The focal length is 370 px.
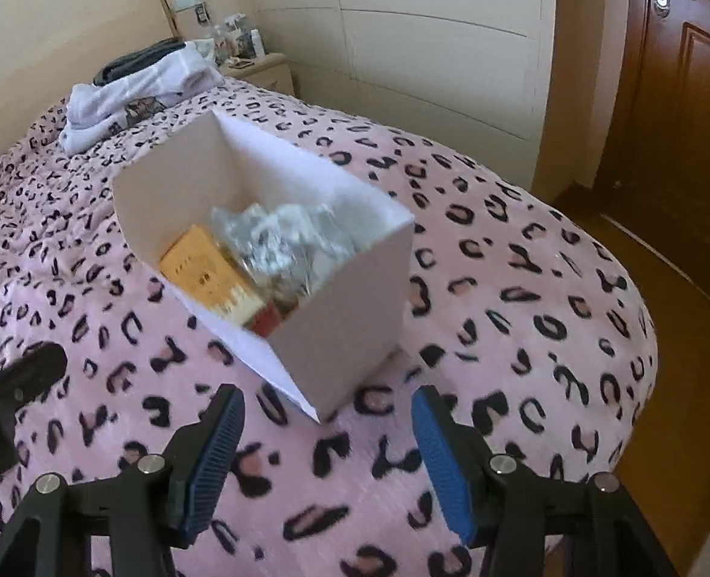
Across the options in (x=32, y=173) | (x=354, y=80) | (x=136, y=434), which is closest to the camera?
(x=136, y=434)

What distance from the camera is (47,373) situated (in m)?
0.12

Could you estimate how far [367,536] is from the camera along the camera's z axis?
0.737 feet

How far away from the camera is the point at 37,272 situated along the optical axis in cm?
44.5

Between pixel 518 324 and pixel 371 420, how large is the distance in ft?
0.55

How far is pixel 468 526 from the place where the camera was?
6.3 centimetres

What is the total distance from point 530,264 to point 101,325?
0.49m

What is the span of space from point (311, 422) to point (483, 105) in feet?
3.28

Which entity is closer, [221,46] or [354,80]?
[354,80]

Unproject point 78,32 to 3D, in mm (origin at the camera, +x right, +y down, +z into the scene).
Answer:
(-1258, -1220, 1049)

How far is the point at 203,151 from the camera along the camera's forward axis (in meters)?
0.28

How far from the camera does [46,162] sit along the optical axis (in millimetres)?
780

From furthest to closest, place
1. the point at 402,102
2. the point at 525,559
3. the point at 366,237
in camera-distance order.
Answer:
the point at 402,102, the point at 366,237, the point at 525,559

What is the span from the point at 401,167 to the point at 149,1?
5.843ft

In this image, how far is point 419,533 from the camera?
0.734ft

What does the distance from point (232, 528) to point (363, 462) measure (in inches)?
4.53

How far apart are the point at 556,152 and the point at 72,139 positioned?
1454 mm

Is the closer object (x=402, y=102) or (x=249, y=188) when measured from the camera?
(x=249, y=188)

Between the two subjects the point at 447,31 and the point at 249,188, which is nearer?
the point at 249,188

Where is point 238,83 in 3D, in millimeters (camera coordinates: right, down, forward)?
(-340, -623, 960)

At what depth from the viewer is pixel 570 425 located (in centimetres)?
27.1

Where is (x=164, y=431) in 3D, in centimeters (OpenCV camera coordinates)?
(-16.6, 12.6, 27.8)

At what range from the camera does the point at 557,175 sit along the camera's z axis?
1.08 m
